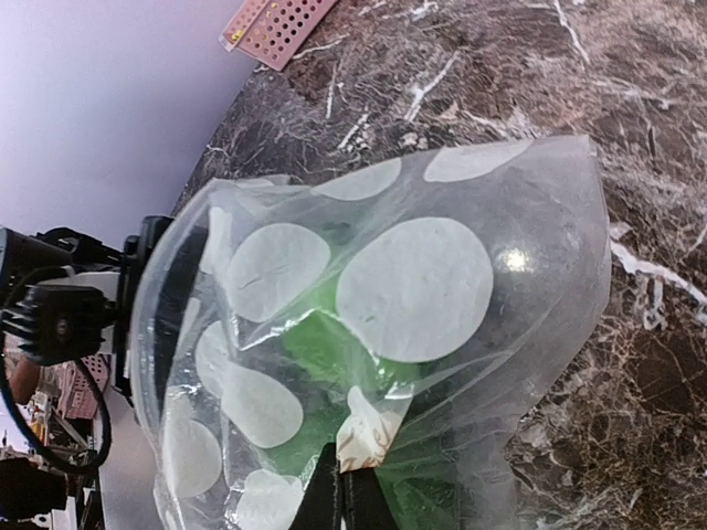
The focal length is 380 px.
In camera coordinates, the surface at (222, 498) has a depth of 12cm.
Along the camera's viewing axis, the surface at (654, 229) is 12cm out.
From the lens, the surface at (176, 113) is about 63cm away.
Behind the surface at (537, 513), at a greater camera distance, sits the surface at (111, 490), by 41cm.
The estimated depth of the surface at (284, 66) from the camera is 49cm.
Looking through the camera, the surface at (186, 456) is about 13cm away.
